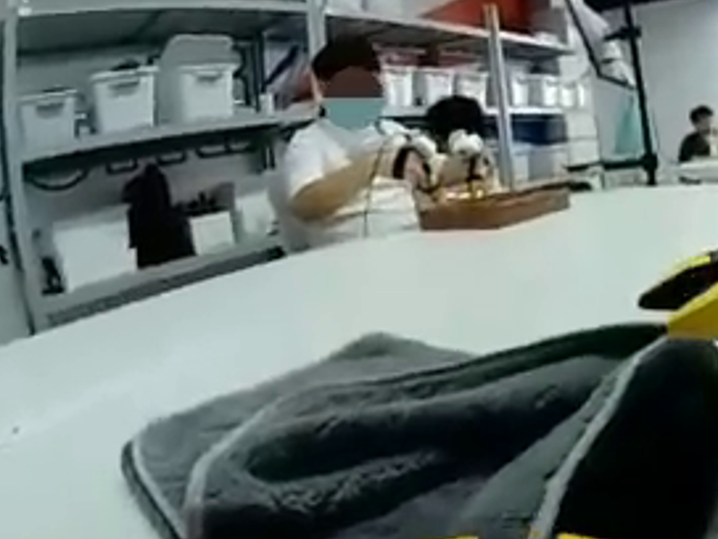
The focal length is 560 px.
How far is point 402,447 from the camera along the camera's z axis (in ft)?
0.836

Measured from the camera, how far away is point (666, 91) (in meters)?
5.193

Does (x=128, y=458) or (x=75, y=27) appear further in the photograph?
(x=75, y=27)

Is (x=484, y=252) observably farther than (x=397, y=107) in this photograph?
No

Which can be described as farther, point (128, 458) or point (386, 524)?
point (128, 458)

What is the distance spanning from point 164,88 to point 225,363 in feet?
6.810

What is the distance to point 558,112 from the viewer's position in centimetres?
416.3

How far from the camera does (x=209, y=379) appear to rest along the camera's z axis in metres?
0.519

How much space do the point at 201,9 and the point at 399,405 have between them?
250.8 cm

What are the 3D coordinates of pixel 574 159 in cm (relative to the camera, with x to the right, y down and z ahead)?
(191.6, -101.9, 473.8)

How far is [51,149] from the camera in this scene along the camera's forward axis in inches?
74.36

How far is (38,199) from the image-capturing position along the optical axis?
2381mm

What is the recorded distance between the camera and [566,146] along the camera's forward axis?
14.728 ft

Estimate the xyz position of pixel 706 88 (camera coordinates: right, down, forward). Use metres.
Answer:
(3.541, -2.002, 4.851)

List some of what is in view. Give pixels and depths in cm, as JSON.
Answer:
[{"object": "dark grey towel", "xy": [365, 453], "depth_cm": 25.6}, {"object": "wooden basket", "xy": [494, 207], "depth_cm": 124.6}]

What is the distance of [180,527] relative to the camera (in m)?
0.244

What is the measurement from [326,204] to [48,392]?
3.614ft

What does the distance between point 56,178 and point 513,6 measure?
4135 millimetres
